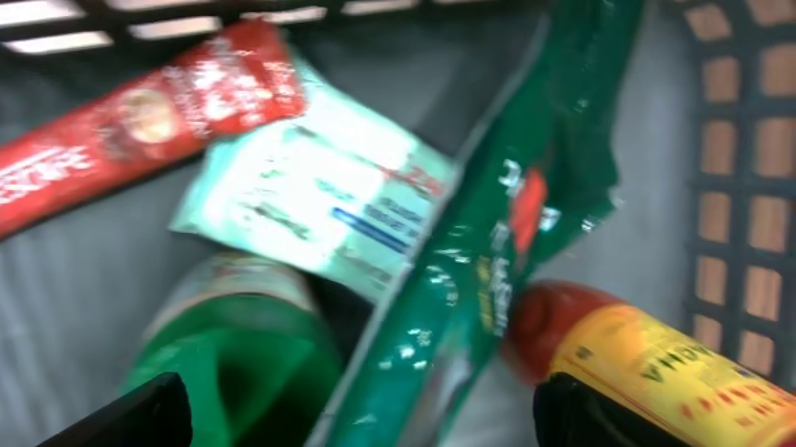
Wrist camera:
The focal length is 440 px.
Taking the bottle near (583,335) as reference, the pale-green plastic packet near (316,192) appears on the left side in the photo.
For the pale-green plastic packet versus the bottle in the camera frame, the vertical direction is up.
